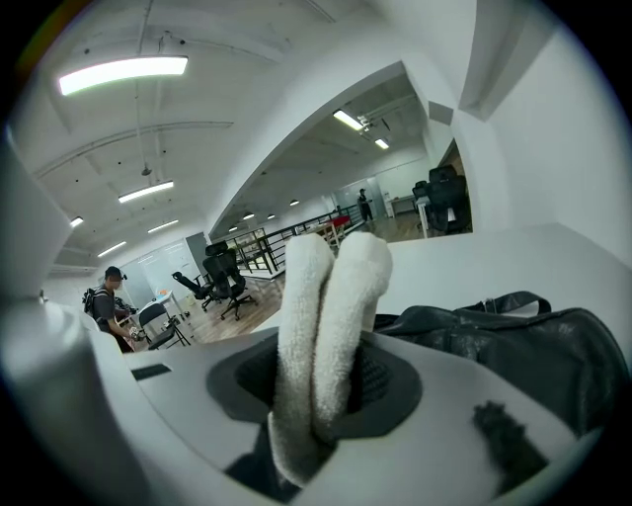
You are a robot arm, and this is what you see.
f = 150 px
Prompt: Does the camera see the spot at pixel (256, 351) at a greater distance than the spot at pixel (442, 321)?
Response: no

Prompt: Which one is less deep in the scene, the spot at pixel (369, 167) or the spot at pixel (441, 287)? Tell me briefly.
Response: Going with the spot at pixel (441, 287).

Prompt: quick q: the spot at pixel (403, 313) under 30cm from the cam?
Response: yes

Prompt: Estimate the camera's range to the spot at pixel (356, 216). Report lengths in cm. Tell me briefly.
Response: Somewhere near 526.4cm.

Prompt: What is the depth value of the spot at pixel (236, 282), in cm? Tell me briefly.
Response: It's about 210.8cm away.

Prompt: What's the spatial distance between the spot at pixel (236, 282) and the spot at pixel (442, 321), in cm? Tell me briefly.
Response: I'd say 245.2cm.

